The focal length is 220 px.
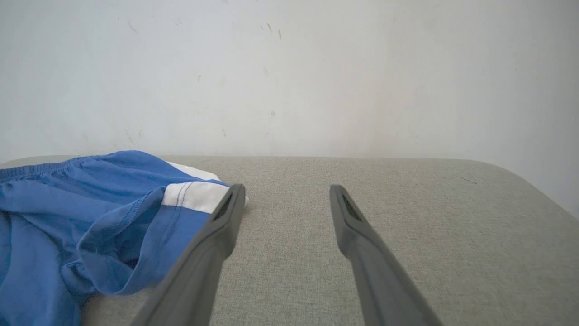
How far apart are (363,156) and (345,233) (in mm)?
464

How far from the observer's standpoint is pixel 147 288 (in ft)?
0.593

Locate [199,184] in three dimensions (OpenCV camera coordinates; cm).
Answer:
(-9.3, 2.4, 23.8)

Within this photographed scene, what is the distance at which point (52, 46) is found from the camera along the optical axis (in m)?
0.477

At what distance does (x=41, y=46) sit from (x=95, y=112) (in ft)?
0.580

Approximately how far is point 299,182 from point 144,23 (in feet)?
1.440

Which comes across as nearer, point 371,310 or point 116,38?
point 371,310

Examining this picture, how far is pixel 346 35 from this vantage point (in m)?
0.397

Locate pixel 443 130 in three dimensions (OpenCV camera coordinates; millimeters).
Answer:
(328, -67, 461)

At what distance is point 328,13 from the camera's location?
383 mm

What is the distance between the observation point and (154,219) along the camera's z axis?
20.9 cm

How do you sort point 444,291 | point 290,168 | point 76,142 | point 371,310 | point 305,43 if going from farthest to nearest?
point 76,142 → point 305,43 → point 290,168 → point 444,291 → point 371,310

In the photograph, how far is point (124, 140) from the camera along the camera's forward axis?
23.16 inches

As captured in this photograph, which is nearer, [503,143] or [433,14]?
[433,14]

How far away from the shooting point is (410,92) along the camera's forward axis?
432mm

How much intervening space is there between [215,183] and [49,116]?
675mm

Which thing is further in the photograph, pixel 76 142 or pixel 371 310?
pixel 76 142

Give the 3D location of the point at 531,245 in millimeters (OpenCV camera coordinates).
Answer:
(251, 85, 215)

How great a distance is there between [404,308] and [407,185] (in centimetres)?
29.2

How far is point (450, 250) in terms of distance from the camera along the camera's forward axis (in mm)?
212

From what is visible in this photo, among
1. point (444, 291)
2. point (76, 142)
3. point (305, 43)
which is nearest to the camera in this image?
point (444, 291)

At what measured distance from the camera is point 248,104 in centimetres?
49.0

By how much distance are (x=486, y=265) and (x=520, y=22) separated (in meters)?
0.419
